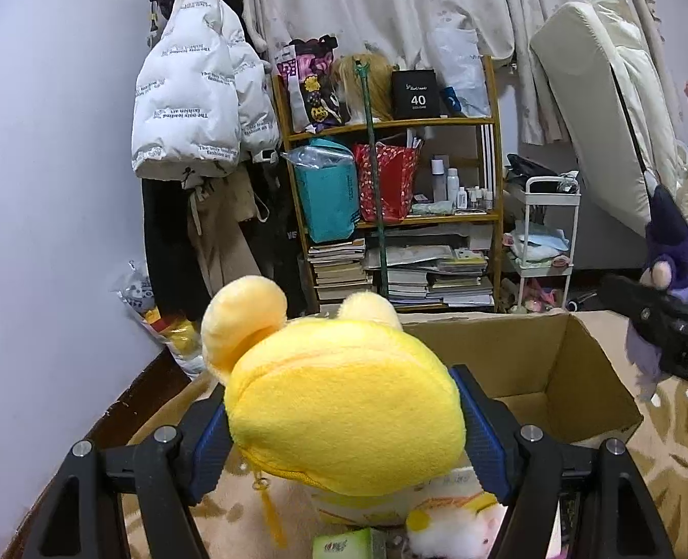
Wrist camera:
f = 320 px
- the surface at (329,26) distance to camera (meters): 0.916
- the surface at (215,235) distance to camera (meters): 0.966
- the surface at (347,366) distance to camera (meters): 0.076
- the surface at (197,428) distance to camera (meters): 0.073
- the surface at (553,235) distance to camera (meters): 0.911
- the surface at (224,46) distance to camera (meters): 0.658
